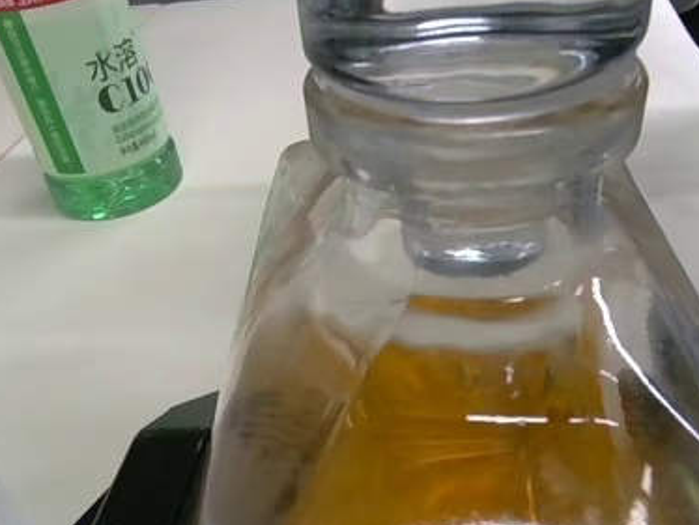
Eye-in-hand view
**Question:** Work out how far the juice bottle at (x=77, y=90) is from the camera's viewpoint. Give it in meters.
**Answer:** About 0.320 m.

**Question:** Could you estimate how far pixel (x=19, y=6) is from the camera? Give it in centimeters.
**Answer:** 30.3 cm, roughly.

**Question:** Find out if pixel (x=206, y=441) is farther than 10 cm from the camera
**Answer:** nope

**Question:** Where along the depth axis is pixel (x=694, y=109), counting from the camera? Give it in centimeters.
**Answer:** Around 34.9 cm.

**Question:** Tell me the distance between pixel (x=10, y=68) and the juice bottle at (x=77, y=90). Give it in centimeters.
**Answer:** Somewhere around 3.0 cm.

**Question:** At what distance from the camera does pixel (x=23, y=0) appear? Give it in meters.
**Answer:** 0.302 m from the camera.

